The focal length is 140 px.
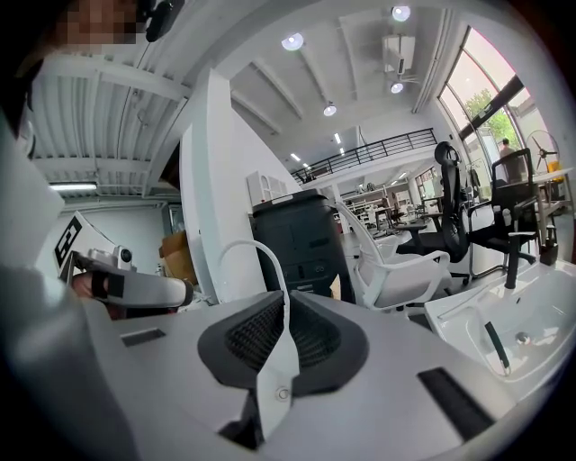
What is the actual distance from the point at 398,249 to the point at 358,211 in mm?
4418

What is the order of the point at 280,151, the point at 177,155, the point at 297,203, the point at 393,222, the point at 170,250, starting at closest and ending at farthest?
the point at 297,203
the point at 170,250
the point at 177,155
the point at 393,222
the point at 280,151

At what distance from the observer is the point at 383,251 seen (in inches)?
36.42

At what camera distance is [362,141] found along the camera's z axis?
15.356ft

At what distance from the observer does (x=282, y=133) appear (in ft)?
16.236

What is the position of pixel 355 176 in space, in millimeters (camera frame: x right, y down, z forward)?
(2429, -1833, 4456)

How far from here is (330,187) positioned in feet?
15.954

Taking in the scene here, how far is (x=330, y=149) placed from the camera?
5284 millimetres

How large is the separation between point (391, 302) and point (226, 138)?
4.306ft

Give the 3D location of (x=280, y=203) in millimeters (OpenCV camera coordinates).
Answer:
(-48, -131, 774)

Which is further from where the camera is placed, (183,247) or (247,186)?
(247,186)

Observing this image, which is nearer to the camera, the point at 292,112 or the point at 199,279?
the point at 199,279

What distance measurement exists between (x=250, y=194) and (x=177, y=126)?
4.609 ft

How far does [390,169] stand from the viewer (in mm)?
4033

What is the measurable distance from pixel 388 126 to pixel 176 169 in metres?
6.569

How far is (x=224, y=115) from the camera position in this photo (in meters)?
0.771

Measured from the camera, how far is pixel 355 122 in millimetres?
4237

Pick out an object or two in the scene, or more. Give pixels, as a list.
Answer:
- faucet (497, 346)
